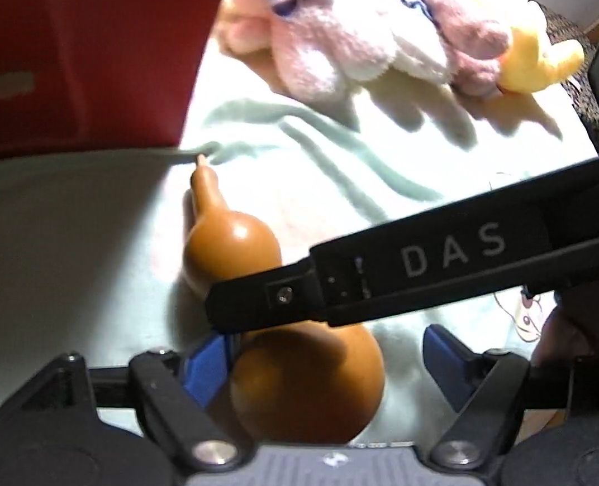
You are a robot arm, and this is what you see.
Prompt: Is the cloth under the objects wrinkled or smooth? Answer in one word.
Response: Wrinkled

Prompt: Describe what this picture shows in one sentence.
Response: A black gripper with blue pads is positioned around a shiny orange-brown gourd on a pale cloth, with plush toys and a red object in the background.

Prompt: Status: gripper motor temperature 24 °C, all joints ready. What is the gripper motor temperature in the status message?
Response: 24 °C

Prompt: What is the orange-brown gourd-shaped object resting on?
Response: It is resting on a pale, light-coloured cloth.

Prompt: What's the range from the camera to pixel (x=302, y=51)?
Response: 219 mm

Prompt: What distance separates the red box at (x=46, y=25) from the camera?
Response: 108 mm

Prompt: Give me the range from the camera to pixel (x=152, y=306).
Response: 170 mm

